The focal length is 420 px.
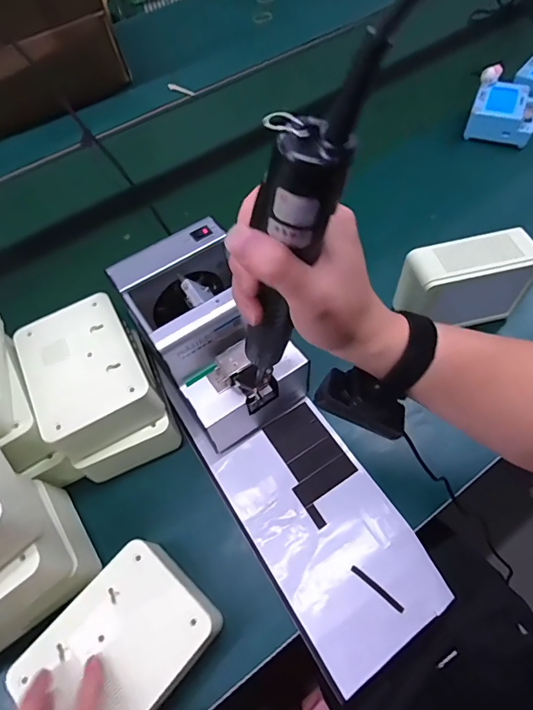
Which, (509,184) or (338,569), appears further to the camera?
(509,184)

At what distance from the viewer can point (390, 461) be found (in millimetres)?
446

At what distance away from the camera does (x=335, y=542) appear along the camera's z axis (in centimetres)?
41.2

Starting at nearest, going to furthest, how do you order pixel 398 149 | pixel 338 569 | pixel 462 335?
pixel 462 335 < pixel 338 569 < pixel 398 149

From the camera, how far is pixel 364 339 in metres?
0.274

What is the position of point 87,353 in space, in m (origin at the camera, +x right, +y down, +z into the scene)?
(-0.174, -0.002, 0.412)

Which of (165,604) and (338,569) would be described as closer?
(165,604)

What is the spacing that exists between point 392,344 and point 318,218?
0.366ft

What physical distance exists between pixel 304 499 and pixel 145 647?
188 millimetres

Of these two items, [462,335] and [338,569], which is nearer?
[462,335]

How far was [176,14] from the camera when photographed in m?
1.114

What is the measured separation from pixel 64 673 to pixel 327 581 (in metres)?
0.229

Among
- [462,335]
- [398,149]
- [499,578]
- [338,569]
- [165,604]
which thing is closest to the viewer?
[462,335]

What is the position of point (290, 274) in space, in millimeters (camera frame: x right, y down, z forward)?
(13, -43, 223)

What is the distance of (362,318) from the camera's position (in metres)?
0.267

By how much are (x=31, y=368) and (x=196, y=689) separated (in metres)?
0.317

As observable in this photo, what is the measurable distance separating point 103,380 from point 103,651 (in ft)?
0.726

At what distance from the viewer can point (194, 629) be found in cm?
33.9

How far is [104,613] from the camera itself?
34.8cm

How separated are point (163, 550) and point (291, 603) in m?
0.132

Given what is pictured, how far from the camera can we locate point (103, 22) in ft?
2.558

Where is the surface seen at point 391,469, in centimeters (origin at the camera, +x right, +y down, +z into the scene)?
(13.1, 12.0, 44.4)

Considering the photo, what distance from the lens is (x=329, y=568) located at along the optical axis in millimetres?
401
